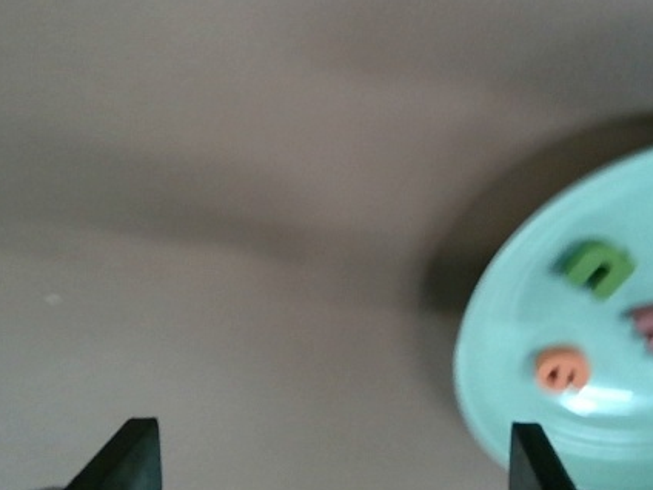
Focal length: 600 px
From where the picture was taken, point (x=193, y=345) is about 29 centimeters away.
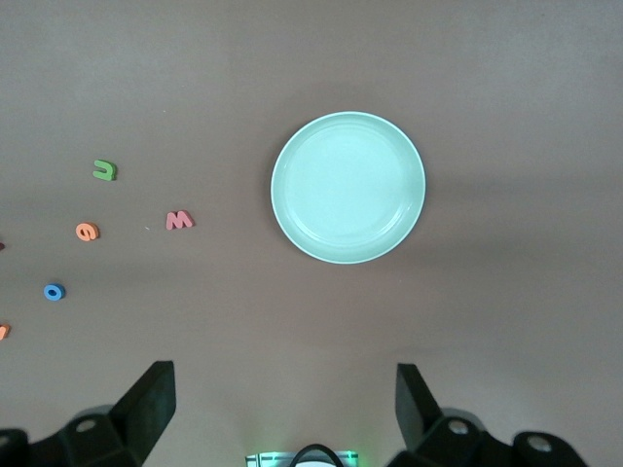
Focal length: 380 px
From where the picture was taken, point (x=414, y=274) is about 55 centimeters away.
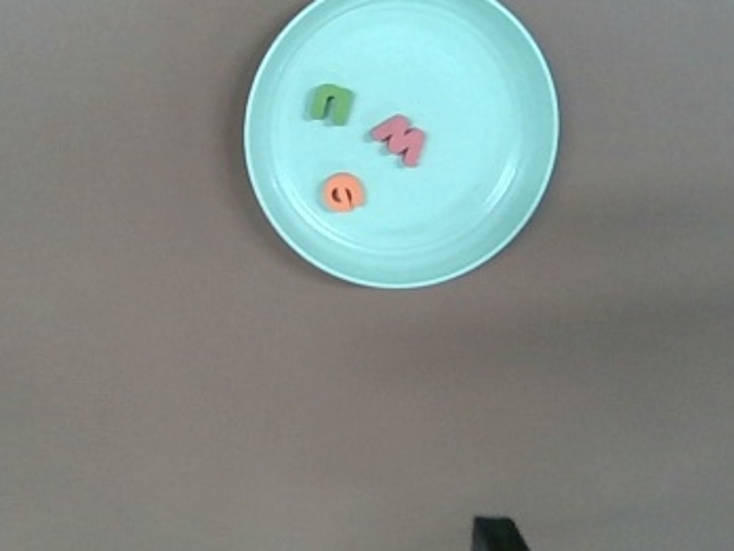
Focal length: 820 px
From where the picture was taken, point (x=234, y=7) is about 50 centimeters away.
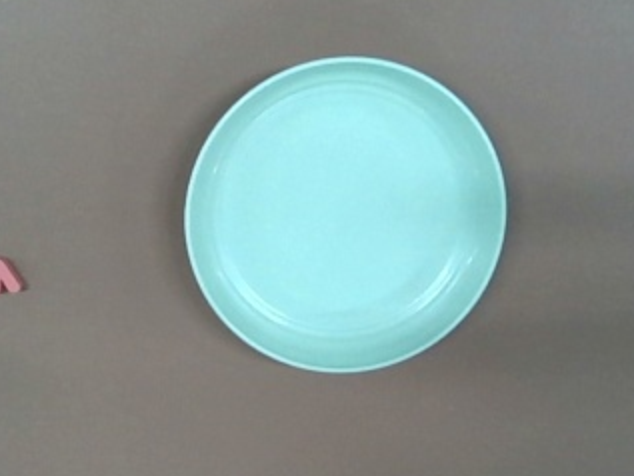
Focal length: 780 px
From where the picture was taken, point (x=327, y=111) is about 48 centimeters away.
